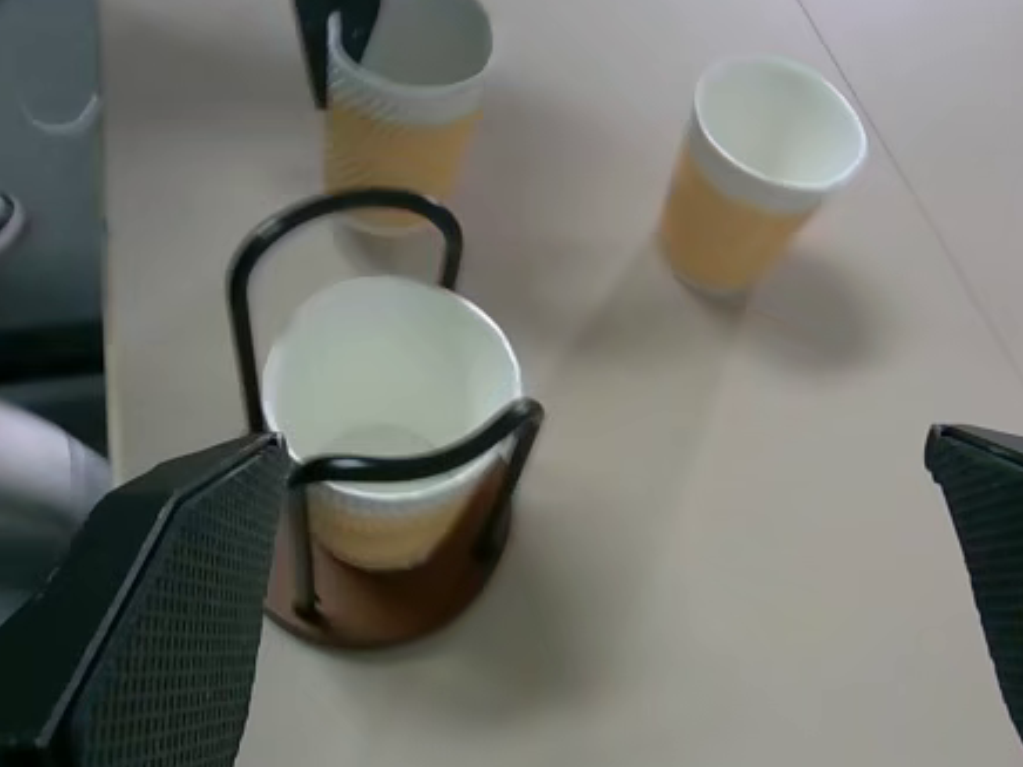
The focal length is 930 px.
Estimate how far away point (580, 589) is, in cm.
34.5
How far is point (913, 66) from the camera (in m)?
0.55
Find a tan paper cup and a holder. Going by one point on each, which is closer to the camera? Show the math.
Tan paper cup: at (773, 144), depth ~ 40.5 cm
Holder: at (362, 608), depth ~ 31.6 cm
Depths: 31.6 < 40.5
Closer: holder
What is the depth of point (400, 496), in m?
0.24
